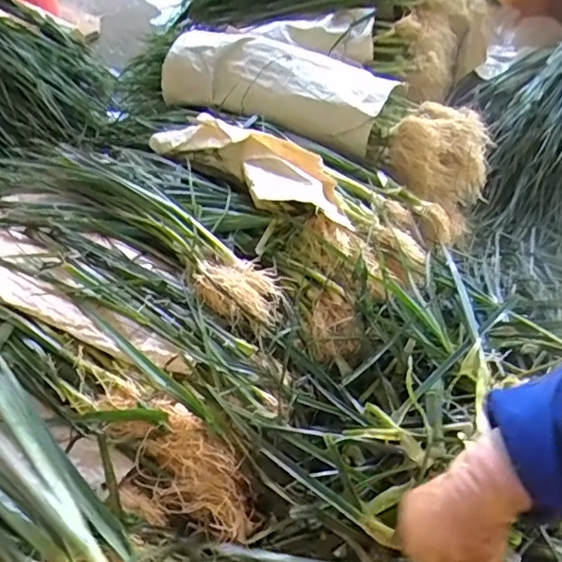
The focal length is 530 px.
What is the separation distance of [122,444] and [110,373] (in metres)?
0.09

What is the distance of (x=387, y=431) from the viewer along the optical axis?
0.68m

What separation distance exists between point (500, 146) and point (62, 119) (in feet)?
3.66

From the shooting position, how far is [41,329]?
68.8 centimetres

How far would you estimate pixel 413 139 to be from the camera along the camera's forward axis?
42.19 inches

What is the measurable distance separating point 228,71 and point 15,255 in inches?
26.73

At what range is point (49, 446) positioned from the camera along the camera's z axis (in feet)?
1.90

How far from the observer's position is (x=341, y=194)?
0.98 meters

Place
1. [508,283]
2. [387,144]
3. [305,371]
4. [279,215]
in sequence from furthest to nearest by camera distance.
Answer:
1. [387,144]
2. [508,283]
3. [279,215]
4. [305,371]

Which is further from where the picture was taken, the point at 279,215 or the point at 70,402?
the point at 279,215

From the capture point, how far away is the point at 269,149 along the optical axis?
0.94 m

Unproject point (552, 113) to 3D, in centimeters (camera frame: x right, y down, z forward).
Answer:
(65.9, -40.8, 128.2)

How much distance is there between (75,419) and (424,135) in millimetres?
835

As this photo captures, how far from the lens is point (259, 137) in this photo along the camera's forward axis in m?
0.96

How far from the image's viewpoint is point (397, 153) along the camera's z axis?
1083 millimetres

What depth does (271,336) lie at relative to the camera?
756 millimetres

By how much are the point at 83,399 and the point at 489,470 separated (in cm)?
46.7

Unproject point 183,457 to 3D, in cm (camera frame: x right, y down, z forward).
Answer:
(-11.3, 20.4, 61.1)

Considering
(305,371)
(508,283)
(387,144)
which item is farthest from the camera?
(387,144)

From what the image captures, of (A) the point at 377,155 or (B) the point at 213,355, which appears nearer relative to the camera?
(B) the point at 213,355

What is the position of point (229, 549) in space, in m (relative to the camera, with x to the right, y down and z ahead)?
(-0.056, 0.293, 0.576)

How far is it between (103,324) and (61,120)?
35.10 inches

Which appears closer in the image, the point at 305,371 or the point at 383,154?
the point at 305,371
